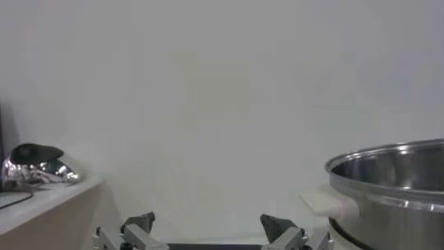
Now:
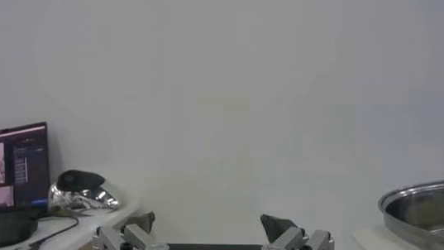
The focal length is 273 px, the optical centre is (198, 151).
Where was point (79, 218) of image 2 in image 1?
[36, 192]
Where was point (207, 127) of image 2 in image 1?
[169, 99]
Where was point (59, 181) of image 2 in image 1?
[13, 155]
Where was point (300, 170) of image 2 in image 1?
[261, 141]
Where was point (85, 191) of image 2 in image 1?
[42, 165]
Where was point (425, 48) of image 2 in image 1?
[378, 23]
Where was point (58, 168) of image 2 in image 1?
[12, 142]
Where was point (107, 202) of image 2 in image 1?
[66, 176]
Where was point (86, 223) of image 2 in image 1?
[42, 196]
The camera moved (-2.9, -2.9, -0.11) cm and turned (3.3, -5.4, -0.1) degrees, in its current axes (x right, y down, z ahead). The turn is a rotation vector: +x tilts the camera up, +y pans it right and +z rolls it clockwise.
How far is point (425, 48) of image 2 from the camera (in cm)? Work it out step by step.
In image 1: (378, 23)
Lens distortion: small
Without the rotation = (378, 23) rotated by (-3.3, 5.4, 0.1) degrees = (412, 34)
Parallax in y = 34 - 48 = -14 px
Pixels from centre = 34 - 151 = -117 px
Depth = (focal length × move down - pixels from centre × move ahead) / parallax = (273 × (-2.9) - (-117) × (-0.11)) / (-14) = (-791.7 - 12.87) / (-14) = -804.57 / (-14) = 57.5 cm
